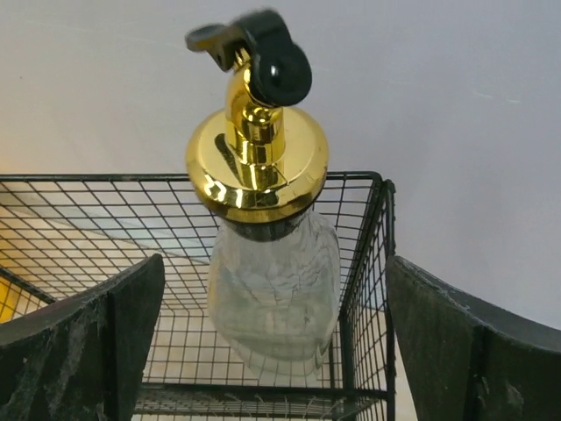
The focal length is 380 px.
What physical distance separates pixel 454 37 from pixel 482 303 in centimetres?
12.3

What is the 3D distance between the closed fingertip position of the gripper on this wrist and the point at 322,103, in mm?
112

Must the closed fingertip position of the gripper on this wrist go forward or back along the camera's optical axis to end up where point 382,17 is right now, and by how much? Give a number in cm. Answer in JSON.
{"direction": "forward", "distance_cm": 1.8}

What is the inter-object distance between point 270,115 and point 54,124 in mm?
314

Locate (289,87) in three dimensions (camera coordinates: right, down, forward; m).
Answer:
(0.002, -0.021, 0.066)

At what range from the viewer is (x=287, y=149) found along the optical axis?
0.308 ft

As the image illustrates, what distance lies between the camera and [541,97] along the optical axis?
17.4cm

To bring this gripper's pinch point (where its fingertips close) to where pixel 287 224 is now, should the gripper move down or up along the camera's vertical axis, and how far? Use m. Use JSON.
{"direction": "up", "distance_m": 0.018}

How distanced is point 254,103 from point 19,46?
10.50 inches

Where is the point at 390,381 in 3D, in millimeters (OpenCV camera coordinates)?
(47, 74, 161)

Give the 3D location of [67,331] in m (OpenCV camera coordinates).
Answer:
(-0.046, 0.026, 0.082)

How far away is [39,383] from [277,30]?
0.078 m

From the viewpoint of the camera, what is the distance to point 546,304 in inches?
12.61

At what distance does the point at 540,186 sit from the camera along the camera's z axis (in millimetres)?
217

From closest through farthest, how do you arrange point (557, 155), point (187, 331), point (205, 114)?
point (557, 155) < point (205, 114) < point (187, 331)

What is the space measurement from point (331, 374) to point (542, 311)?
7.69 inches

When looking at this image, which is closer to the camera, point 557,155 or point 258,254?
point 258,254

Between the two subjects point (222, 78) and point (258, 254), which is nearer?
point (258, 254)

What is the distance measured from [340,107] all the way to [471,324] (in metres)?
0.158

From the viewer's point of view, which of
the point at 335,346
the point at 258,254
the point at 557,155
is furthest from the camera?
the point at 335,346

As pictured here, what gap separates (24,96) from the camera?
302mm

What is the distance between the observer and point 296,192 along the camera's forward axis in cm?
9.4

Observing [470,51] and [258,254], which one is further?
[470,51]

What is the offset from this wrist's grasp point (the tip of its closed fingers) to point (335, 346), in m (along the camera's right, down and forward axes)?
(0.052, 0.102, 0.192)

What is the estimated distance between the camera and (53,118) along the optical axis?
316mm

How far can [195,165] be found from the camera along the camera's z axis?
95 mm

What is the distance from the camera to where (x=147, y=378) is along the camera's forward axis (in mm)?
342
